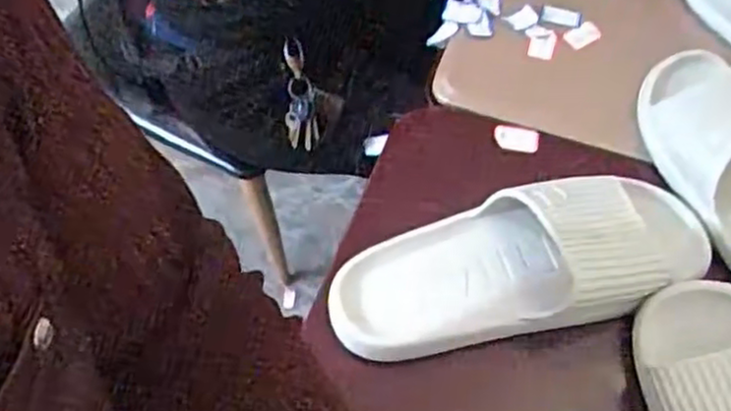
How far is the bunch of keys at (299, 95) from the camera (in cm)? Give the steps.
Endpoints: (293, 38), (306, 151)
True size ~ 14.2 cm
Size in the image = sqrt((306 - 293)**2 + (151 - 38)**2) = 114 px
Focal length ~ 730 px
Distance = focal length * true size / size in the image = 730 * 14.2 / 114 = 90.9 cm
